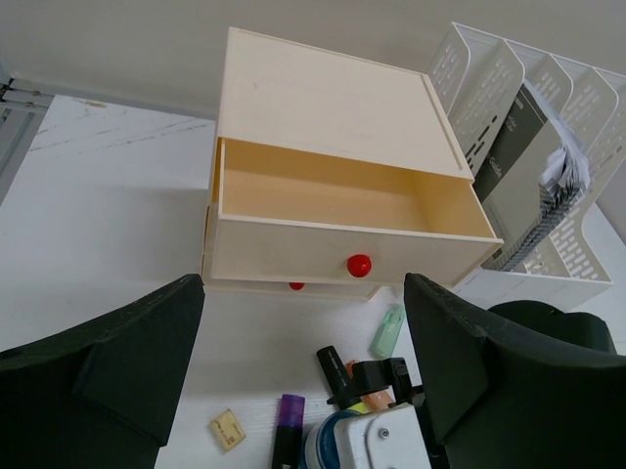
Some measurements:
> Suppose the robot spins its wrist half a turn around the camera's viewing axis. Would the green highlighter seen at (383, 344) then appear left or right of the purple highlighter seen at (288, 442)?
left
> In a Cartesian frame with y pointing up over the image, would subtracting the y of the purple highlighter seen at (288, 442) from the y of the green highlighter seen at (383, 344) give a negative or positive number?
positive
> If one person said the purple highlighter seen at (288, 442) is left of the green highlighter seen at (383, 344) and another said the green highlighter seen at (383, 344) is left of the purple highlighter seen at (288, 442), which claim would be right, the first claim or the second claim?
the first claim
